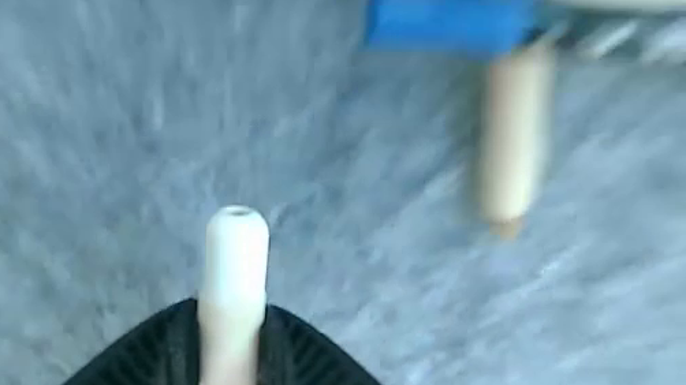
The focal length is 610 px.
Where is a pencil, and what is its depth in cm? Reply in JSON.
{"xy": [517, 134], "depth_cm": 12.5}
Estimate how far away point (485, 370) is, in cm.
14.8
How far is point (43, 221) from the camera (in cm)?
13.7
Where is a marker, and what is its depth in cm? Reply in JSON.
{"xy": [448, 17], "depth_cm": 11.0}
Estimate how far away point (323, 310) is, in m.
0.14
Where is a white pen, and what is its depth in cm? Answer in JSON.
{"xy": [232, 269], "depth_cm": 11.7}
